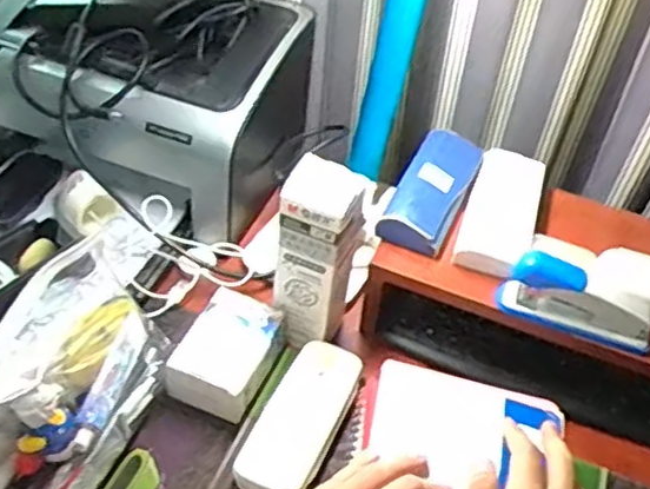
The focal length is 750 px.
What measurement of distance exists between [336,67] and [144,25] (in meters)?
0.26

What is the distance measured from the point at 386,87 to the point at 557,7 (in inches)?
7.07

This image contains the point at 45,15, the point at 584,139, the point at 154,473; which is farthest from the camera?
the point at 584,139

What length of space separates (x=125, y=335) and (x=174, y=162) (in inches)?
8.25

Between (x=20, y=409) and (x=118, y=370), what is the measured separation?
0.10 metres

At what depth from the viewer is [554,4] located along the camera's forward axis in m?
0.73

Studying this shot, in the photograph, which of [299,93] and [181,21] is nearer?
[181,21]

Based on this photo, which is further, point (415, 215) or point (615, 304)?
point (415, 215)

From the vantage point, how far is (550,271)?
63.1cm

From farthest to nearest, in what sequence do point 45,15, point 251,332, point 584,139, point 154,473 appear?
1. point 584,139
2. point 45,15
3. point 251,332
4. point 154,473

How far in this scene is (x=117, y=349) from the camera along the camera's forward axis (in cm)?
61.9

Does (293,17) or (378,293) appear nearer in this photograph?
(378,293)

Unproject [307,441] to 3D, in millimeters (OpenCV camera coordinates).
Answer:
(-14, 165, 633)

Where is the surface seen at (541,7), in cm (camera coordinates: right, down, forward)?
(21.0, -23.0, 73.1)

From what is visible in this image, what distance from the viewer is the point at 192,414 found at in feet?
2.15

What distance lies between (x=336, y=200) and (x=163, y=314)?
0.791 ft

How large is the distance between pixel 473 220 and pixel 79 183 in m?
0.39

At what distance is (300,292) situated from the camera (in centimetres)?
67.1

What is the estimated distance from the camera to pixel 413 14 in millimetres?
730

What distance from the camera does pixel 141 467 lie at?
61.8 cm

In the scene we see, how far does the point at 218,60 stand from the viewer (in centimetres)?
76.4

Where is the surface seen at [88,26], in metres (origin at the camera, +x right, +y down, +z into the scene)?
(-0.230, -0.212, 0.731)

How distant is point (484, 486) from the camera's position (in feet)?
1.71
